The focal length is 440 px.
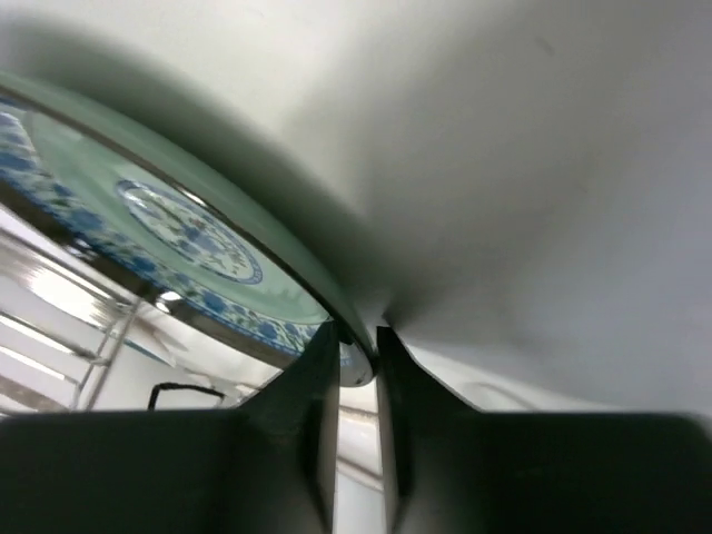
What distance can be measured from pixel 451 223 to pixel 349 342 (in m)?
0.062

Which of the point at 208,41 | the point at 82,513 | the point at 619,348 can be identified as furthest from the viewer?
the point at 619,348

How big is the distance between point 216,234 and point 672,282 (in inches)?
4.29

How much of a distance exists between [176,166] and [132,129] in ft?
0.036

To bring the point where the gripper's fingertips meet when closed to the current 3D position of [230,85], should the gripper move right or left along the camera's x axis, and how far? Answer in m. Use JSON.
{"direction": "left", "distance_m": 0.020}

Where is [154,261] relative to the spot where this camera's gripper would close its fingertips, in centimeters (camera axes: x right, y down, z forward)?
(-7.8, -2.6, 1.9)

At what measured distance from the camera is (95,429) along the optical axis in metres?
0.033

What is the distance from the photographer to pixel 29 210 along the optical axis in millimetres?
148

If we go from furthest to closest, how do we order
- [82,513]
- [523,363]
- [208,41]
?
[523,363] > [208,41] > [82,513]

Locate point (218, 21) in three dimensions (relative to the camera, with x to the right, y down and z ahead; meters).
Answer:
(-0.021, -0.036, 0.062)

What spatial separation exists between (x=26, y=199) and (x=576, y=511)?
0.174 meters

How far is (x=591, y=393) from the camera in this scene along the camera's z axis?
117mm

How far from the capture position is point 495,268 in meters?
0.086

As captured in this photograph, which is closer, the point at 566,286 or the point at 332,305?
the point at 566,286

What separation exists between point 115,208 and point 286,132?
90 mm

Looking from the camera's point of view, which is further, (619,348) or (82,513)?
(619,348)

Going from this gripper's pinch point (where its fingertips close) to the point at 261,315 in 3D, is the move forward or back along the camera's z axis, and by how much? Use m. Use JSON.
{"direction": "forward", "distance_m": 0.024}

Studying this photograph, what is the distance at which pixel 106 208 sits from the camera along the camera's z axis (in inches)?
5.55

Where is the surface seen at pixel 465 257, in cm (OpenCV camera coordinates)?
(2.0, -0.3, 8.7)

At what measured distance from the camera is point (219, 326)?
0.203 m

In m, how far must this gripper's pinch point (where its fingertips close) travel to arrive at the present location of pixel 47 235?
0.121

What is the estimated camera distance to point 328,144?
0.247 ft

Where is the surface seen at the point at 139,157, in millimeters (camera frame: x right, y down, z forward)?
(-44, -23, 85)

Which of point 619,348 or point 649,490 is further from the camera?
point 619,348

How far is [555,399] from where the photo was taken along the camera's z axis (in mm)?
133

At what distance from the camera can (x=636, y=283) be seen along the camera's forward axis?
7.1 cm

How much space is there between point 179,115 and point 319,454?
2.78 inches
